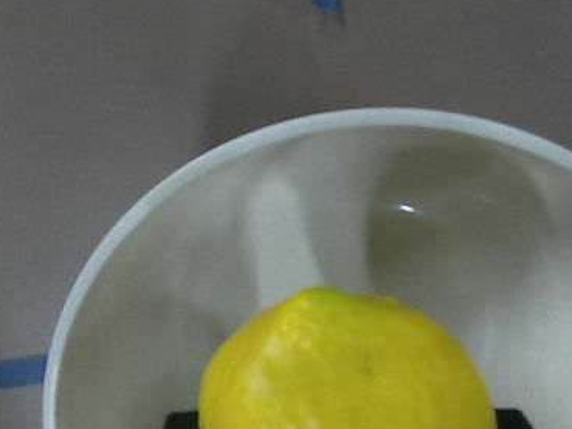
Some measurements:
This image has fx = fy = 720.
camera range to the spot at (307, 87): 8 in.
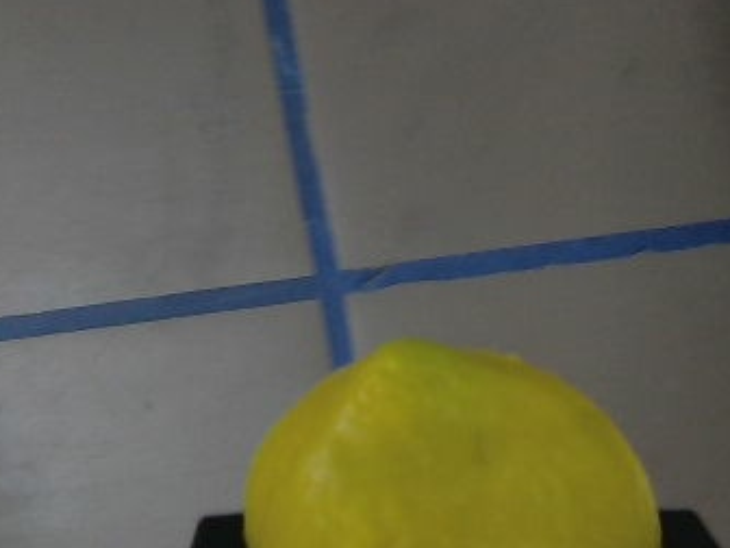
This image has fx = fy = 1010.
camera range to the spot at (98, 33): 15 in.
